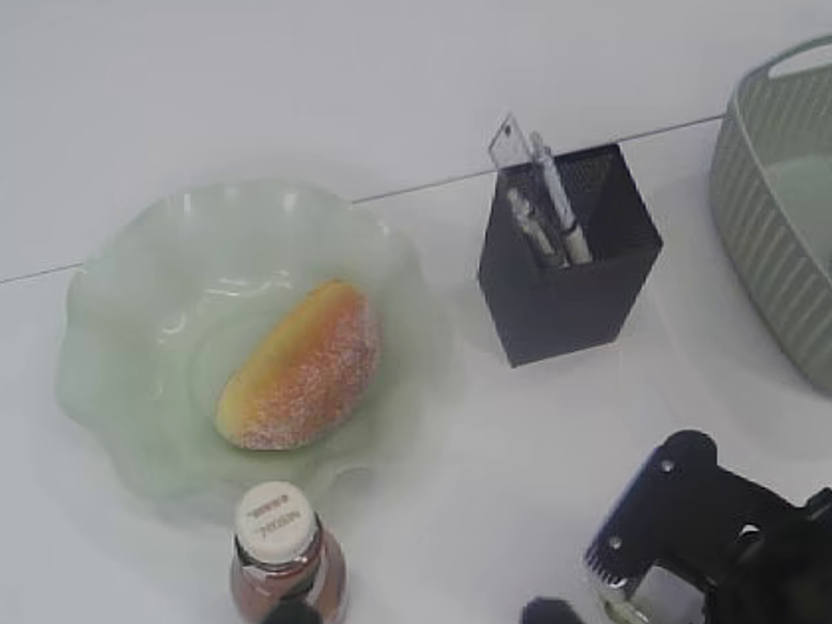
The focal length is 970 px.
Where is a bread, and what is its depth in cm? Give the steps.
Location: (306, 377)
Opposite edges: (242, 447), (369, 309)
Span in pixels = √((369 - 242)² + (447 - 309)²) = 188 px
True span ≈ 10.9 cm
Distance = focal length × true span / span in pixels = 970 × 10.9 / 188 = 56.2 cm
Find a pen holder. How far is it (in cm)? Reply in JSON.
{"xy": [573, 308], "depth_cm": 55.8}
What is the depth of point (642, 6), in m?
0.742
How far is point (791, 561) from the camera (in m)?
0.380
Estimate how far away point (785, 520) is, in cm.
40.0
